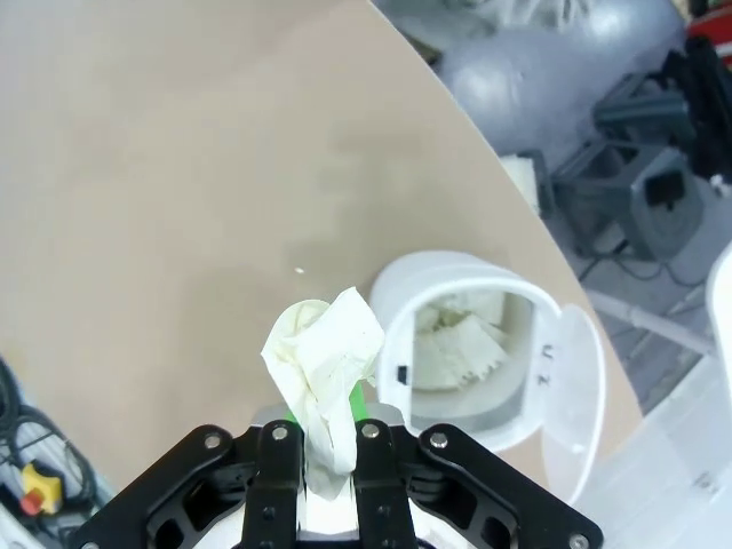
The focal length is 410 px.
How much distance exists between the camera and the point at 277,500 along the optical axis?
8.5cm

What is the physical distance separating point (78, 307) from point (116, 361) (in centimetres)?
7.4

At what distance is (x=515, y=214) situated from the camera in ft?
1.25

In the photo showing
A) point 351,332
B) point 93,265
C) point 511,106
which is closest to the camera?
point 351,332

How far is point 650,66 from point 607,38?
224 mm

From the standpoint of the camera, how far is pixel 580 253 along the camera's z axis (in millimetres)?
1326

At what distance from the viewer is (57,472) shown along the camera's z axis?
57.0 cm

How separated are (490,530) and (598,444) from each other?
0.48 m

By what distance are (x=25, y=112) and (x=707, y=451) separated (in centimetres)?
197.5

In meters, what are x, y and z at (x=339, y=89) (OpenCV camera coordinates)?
(-0.024, -0.176, 0.349)

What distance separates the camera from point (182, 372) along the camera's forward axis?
1.308 feet

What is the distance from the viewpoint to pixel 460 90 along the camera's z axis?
1.19 metres

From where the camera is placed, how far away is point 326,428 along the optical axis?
0.12 m

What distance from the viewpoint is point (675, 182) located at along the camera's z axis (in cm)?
86.6

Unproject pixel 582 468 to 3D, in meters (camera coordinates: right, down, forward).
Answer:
(0.109, 0.093, 0.175)

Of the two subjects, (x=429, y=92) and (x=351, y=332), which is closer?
(x=351, y=332)

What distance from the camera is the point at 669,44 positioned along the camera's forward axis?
1.17 meters

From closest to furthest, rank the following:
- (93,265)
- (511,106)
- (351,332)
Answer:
1. (351,332)
2. (93,265)
3. (511,106)

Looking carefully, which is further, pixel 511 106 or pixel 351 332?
pixel 511 106

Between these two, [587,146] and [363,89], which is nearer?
[363,89]

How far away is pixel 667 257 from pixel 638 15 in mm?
1059

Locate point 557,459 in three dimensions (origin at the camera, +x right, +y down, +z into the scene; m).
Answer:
(0.117, 0.107, 0.220)

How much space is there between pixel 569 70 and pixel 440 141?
1.20 m
